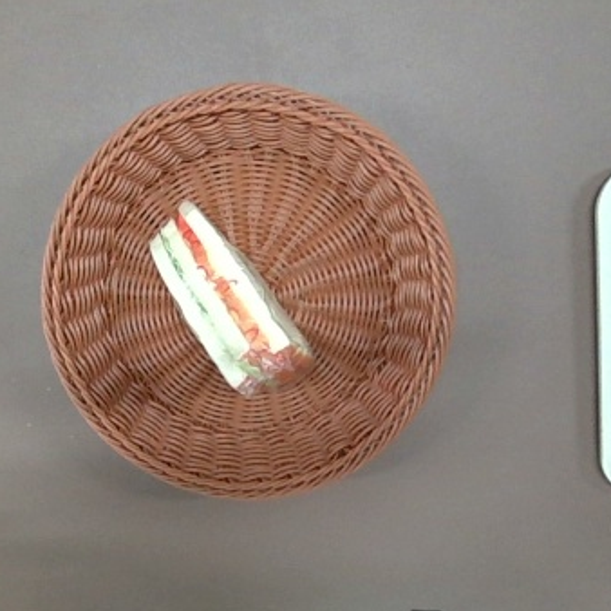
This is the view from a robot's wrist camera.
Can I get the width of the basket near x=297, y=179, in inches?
11.3
